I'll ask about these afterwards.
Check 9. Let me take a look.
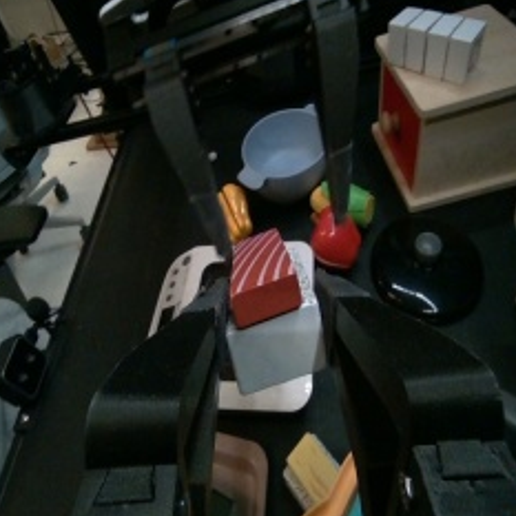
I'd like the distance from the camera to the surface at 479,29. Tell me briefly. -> The depth is 13.8in.
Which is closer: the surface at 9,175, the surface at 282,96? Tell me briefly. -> It looks like the surface at 282,96 is nearer.
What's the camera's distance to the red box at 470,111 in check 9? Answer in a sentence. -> The camera is 14.3in from the red box at 470,111 in check 9.
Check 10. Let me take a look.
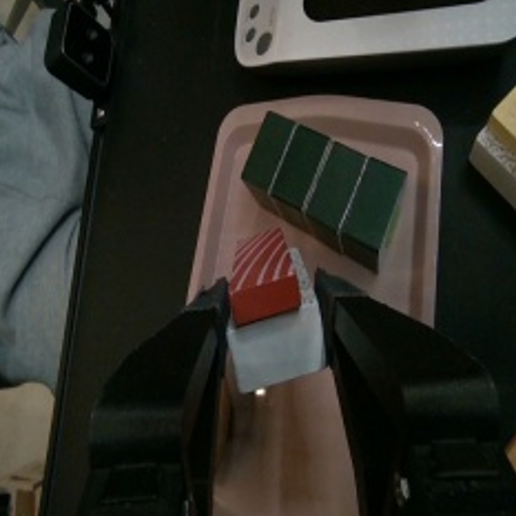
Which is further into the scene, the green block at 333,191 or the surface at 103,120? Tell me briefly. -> My answer is the surface at 103,120.
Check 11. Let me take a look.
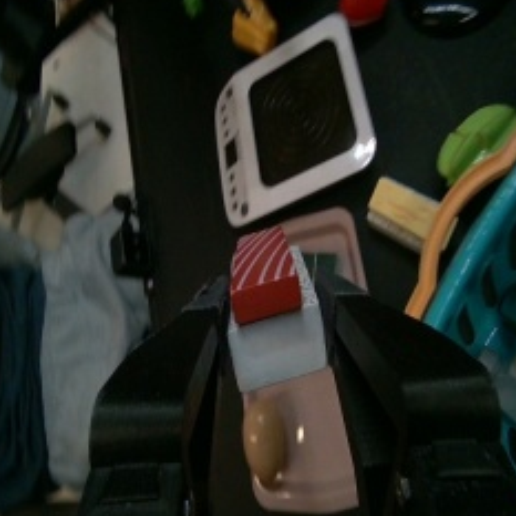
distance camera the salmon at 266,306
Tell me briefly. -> Roughly 4.4in.
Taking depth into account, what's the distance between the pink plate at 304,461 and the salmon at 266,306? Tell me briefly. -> Straight line: 10.9in.
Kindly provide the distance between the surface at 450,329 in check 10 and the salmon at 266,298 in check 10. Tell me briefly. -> Just about 5.1in.
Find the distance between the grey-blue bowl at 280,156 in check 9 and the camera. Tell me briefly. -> 19.6in or so.
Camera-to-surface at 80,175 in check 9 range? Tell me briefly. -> Approximately 74.6in.
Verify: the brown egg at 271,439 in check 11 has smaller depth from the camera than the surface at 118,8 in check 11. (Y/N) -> Y
